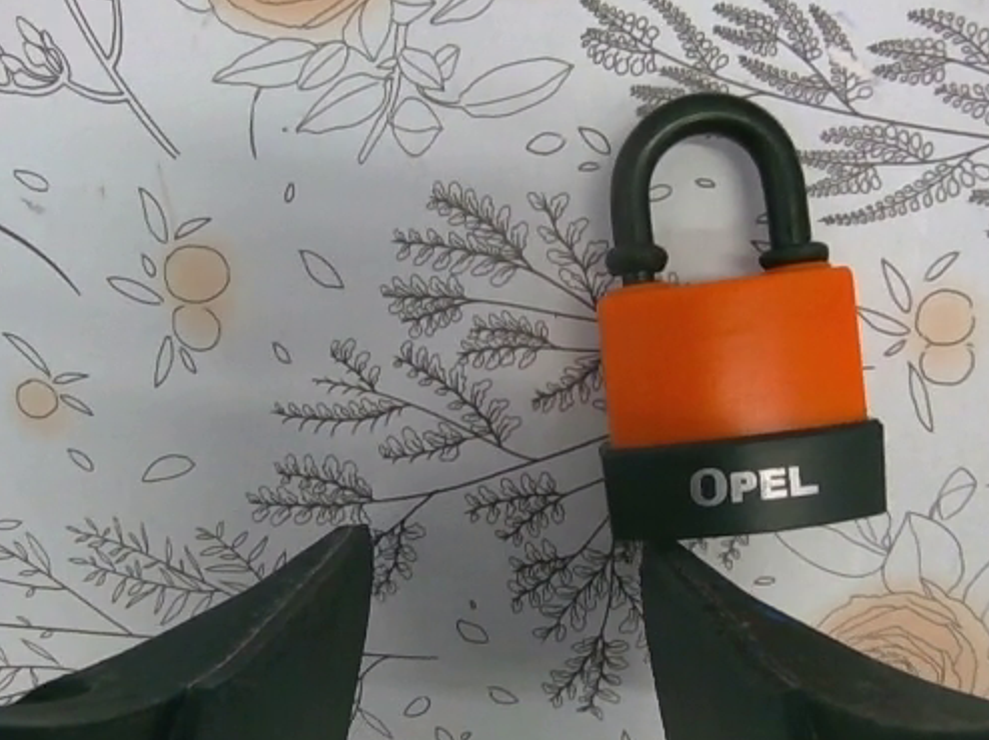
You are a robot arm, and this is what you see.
I'd like to know the width of the orange padlock. Use a full sentence. A gripper closing on the orange padlock needs an opening of about 4.1 centimeters.
How big is the orange padlock along its longest side? Use a full sentence. From one end to the other, the orange padlock is roughly 7.2 centimeters.
